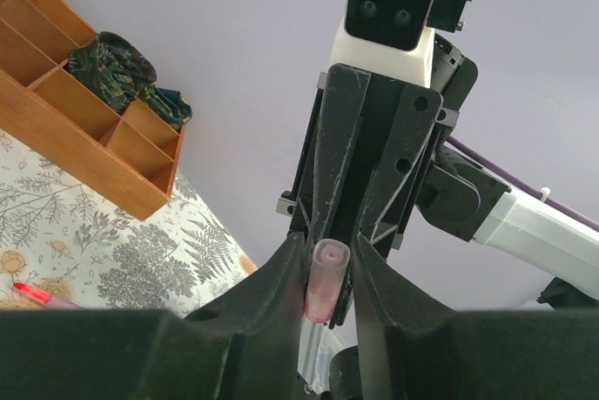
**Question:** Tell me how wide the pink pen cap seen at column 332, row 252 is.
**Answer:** 1.3 cm

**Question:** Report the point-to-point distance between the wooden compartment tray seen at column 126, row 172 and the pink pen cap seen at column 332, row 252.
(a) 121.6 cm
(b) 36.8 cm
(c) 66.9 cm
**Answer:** b

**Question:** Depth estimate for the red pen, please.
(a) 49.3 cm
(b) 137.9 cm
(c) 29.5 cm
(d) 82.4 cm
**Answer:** c

